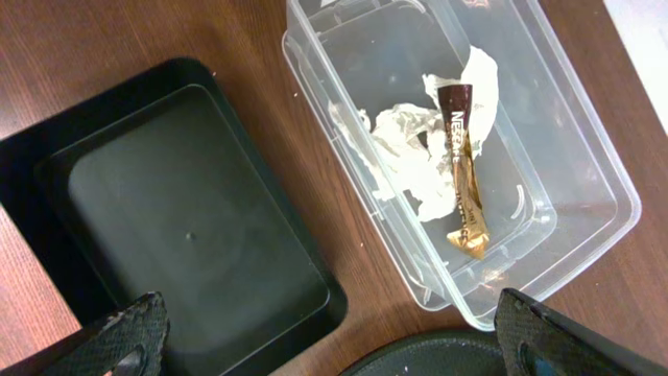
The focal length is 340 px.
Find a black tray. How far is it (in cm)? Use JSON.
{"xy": [149, 209], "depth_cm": 30.9}
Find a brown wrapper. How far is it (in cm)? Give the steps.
Pixel: (470, 238)
Edge pixels: (458, 84), (469, 254)
Apparent span = √((469 - 458)² + (254 - 84)²) = 170 px
Physical span ≈ 16.9 cm
Depth = focal length · physical span / apparent span = 340 · 16.9 / 170 = 33.8 cm
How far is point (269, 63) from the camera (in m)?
0.339
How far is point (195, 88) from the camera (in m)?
0.322
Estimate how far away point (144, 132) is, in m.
0.313
